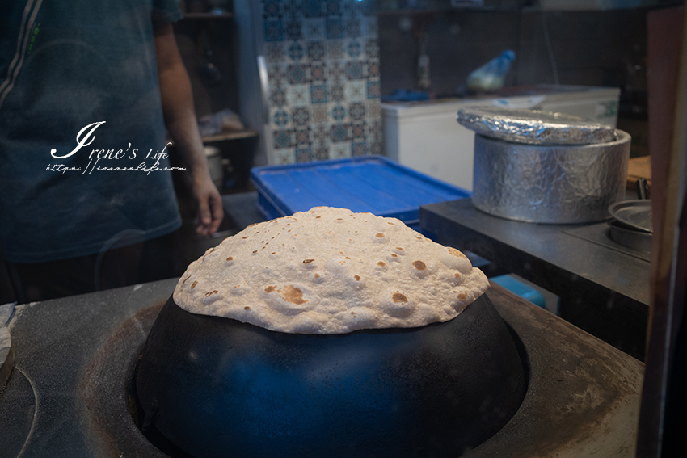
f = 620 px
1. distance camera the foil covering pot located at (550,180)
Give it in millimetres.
The depth is 1247 millimetres.
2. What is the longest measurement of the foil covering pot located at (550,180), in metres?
0.306 metres.
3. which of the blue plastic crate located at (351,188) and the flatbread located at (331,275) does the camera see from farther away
The blue plastic crate is further.
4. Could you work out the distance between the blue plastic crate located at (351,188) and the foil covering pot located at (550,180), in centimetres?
~45.3 centimetres
